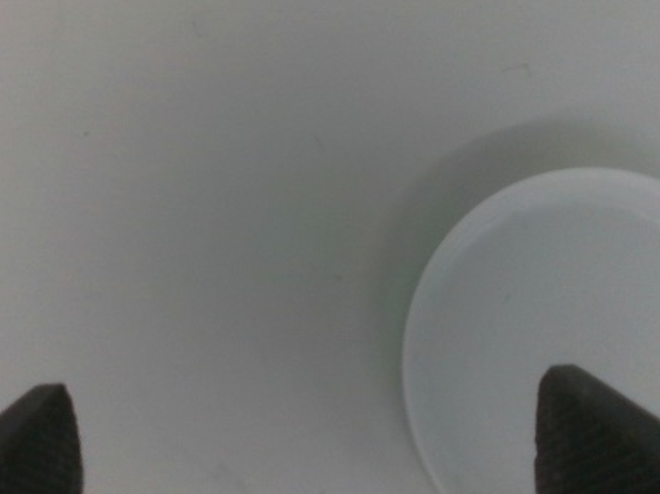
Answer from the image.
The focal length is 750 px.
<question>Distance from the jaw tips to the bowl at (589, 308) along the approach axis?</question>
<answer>232 millimeters</answer>
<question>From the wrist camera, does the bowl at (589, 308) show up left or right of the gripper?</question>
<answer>right</answer>
